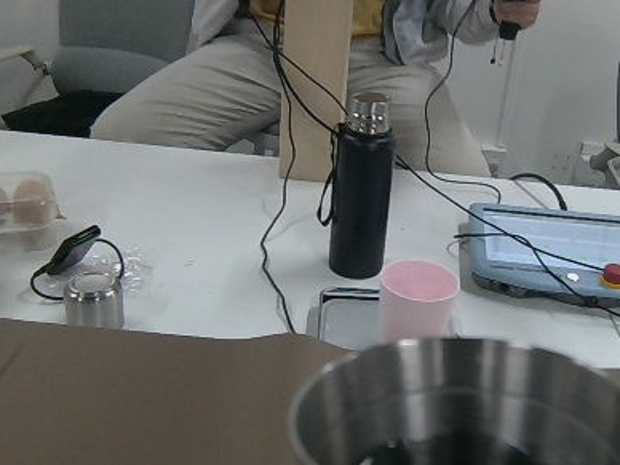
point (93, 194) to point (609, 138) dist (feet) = 6
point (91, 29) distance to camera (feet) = 8
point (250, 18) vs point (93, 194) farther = point (250, 18)
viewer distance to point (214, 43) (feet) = 5
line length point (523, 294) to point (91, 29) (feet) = 6
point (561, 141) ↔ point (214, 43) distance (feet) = 5
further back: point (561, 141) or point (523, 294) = point (561, 141)
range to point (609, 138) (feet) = 8
